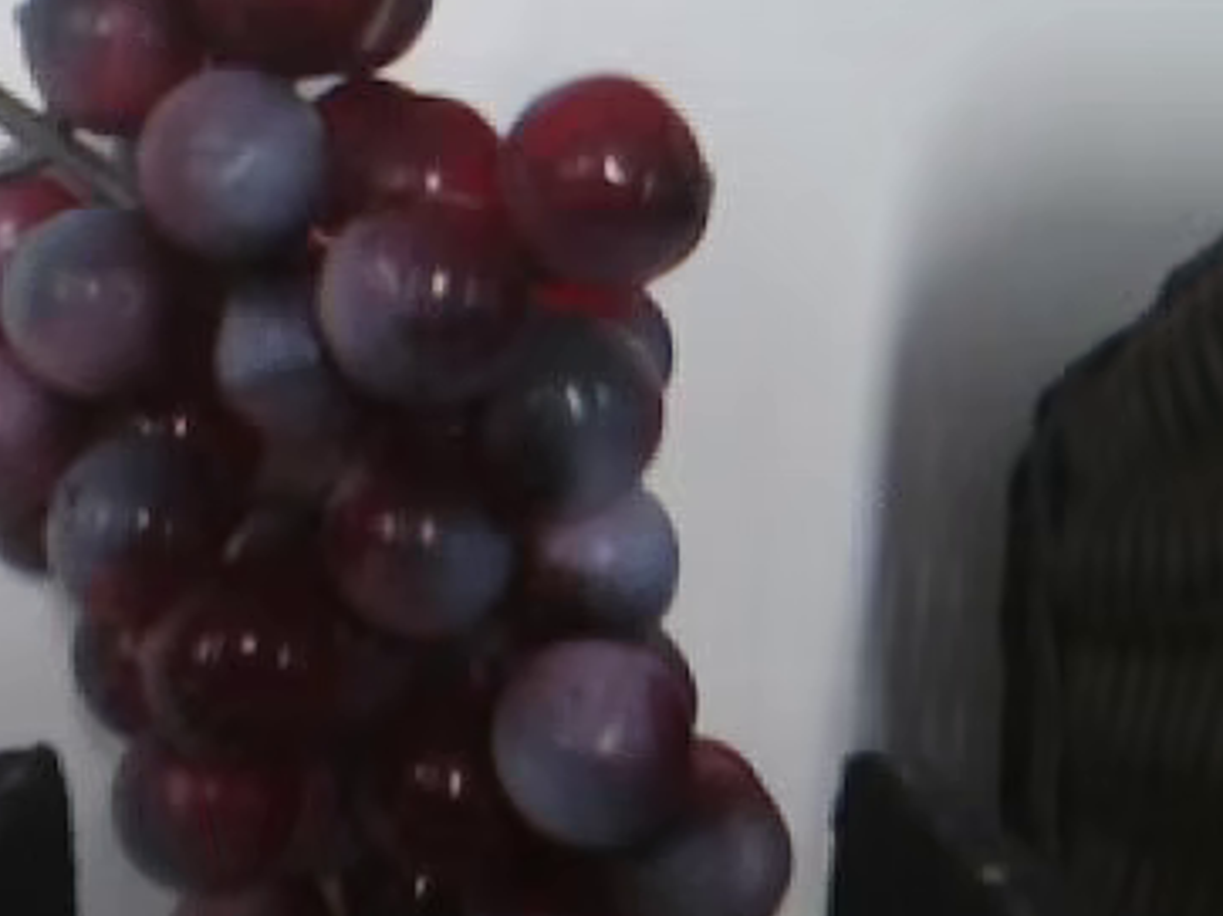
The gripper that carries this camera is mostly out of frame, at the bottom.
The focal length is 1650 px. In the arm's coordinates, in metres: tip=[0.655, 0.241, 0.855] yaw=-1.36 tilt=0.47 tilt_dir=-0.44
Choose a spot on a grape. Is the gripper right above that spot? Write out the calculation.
Grape: at (346, 583)
Going straight down, the gripper lands at: (324, 774)
Gap right in the image ≈ 0.000 m
Gap up in the image ≈ 0.019 m
Image right, in the arm's axes = (cos(yaw), sin(yaw)) = (cos(-1.36), sin(-1.36)) = (0.209, -0.978)
Image up, in the arm's axes = (-sin(yaw), cos(yaw)) = (0.978, 0.209)
Move = gap right × image right + gap up × image up = 0.000 × (0.209, -0.978) + 0.019 × (0.978, 0.209) = (0.019, 0.004) m
New position = tip + move = (0.655, 0.241) + (0.019, 0.004) = (0.674, 0.245) m
Distance to move = √(0.019² + 0.004²) = 0.019 m
Lined up (within 0.02 m)? 0.019 < 0.02, so yes
